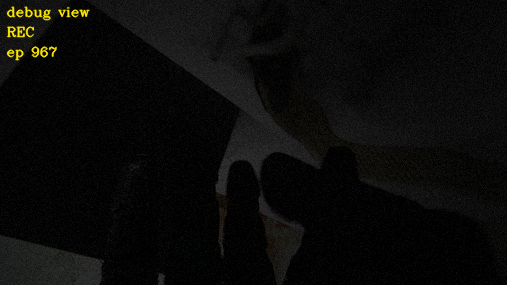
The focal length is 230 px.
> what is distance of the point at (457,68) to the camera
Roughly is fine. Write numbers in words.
Thirteen centimetres
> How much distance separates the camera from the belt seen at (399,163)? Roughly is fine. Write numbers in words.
Nineteen centimetres
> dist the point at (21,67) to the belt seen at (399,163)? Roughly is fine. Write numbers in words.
Twenty-six centimetres
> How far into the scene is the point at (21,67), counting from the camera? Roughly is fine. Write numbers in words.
Twelve centimetres
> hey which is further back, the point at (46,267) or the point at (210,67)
The point at (46,267)
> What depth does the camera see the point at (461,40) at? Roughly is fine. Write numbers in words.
Eleven centimetres
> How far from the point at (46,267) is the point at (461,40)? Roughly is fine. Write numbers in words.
Sixty-seven centimetres
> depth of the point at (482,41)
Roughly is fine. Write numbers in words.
Eleven centimetres
